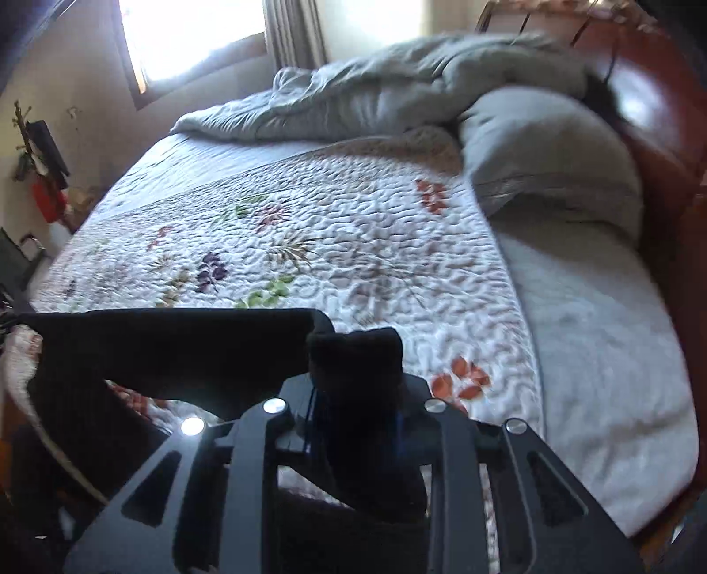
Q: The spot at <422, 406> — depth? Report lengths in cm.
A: ~8.3 cm
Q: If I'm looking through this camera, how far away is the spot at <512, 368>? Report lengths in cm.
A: ~22.5 cm
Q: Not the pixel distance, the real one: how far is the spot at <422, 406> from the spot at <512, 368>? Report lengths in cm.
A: ~19.6 cm
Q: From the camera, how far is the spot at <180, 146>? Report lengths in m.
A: ~1.001 m
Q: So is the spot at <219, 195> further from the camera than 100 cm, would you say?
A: no
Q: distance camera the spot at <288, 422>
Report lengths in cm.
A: ~7.7 cm
